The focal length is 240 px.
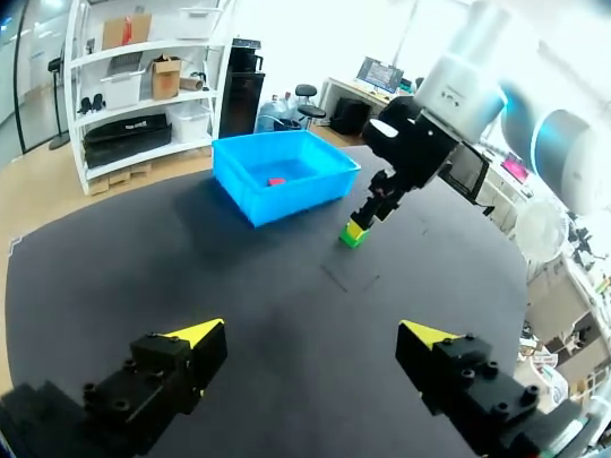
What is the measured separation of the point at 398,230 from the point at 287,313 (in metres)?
0.288

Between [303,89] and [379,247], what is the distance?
7.475 feet

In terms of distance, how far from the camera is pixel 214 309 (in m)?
0.243

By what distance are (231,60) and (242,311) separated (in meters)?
2.054

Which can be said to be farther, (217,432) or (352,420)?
(352,420)

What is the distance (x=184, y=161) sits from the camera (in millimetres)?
1645

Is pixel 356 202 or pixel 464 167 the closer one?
pixel 356 202

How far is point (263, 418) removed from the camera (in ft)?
0.559

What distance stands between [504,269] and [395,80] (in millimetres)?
2800

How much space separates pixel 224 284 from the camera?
0.887 ft

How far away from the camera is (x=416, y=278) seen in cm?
35.6

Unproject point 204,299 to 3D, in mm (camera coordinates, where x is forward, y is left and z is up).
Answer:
(249, 117, -80)

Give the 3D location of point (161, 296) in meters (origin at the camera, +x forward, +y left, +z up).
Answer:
(0.233, 0.168, -0.077)

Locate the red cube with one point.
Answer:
(275, 181)

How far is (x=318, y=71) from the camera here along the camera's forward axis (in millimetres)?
2271

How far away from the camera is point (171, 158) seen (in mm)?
1625

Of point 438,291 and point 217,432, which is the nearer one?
point 217,432

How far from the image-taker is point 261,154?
458 millimetres

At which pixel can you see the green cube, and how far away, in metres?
[354,234], 0.360 metres
